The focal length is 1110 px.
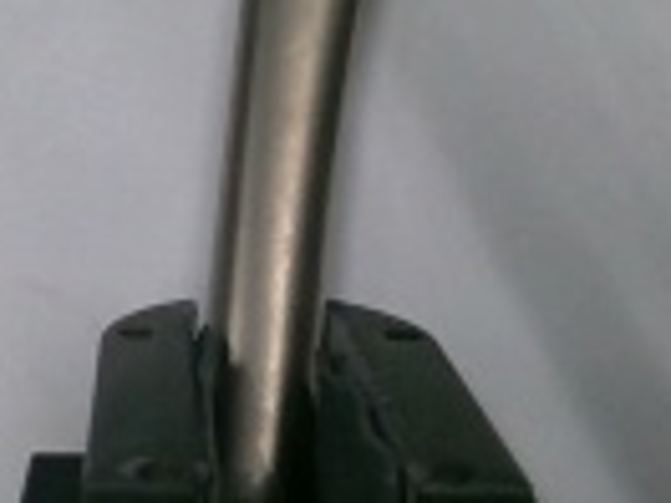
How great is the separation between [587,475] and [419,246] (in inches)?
1.13

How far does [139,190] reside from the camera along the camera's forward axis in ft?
0.393

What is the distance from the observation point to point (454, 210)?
124mm

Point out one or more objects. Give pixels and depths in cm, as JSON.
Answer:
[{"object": "knife", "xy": [297, 88], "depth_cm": 11.6}]

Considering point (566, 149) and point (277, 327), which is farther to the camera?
point (566, 149)

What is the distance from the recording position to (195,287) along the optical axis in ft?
0.323

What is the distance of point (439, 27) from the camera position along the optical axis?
0.134 m

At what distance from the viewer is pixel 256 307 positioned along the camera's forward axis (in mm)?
95

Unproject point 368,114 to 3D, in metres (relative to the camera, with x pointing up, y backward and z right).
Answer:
(0.015, -0.123, 0.003)

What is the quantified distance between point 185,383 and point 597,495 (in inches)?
1.95

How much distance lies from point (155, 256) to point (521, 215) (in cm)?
4.0

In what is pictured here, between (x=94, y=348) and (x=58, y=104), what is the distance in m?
0.030

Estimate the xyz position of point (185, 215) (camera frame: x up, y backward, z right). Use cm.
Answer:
(0.4, -11.2, -1.5)

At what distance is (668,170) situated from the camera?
0.129 m

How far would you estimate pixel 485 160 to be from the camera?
5.00 inches

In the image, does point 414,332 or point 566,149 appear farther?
point 566,149

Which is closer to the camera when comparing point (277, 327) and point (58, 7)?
point (277, 327)

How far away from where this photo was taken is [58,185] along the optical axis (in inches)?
4.67
